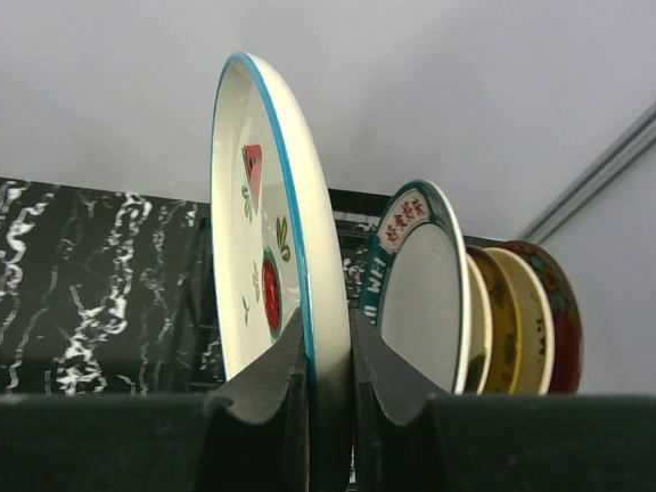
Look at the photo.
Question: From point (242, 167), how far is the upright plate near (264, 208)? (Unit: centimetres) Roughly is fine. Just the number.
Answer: 4

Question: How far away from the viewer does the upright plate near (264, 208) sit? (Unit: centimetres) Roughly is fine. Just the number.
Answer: 21

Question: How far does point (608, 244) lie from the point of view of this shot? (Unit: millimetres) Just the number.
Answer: 566

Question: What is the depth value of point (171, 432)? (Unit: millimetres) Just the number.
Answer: 32

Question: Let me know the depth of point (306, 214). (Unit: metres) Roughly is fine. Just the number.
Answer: 0.11

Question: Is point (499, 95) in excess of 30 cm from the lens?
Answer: Yes

